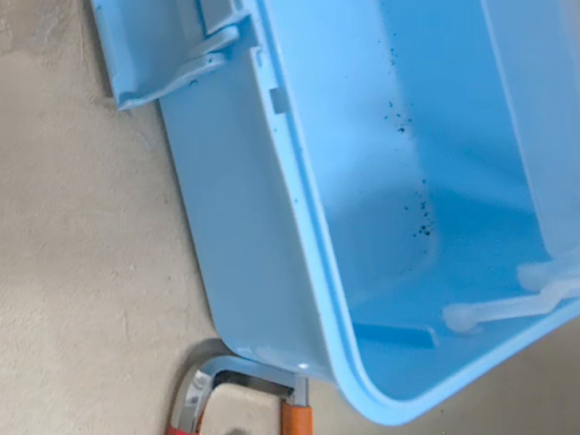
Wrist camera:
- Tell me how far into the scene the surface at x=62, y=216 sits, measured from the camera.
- The surface at x=62, y=216 appears at a camera distance of 18.4 centimeters.
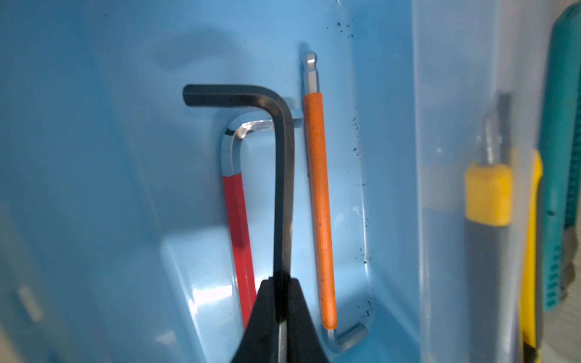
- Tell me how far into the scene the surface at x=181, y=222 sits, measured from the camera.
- The surface at x=181, y=222 appears at a camera distance of 11.0 centimeters.
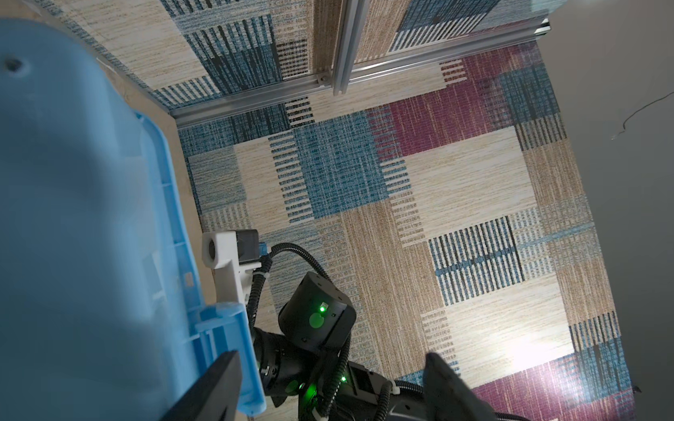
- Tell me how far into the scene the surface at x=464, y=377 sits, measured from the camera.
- The surface at x=464, y=377 appears at a camera distance of 67.4 centimeters.
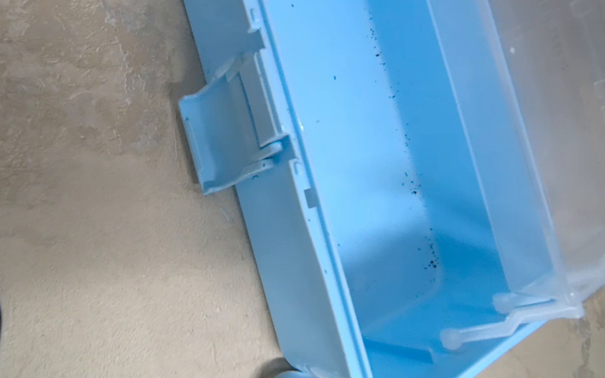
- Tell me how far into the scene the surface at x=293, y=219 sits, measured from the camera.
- The surface at x=293, y=219 appears at a camera distance of 16.6 centimeters.
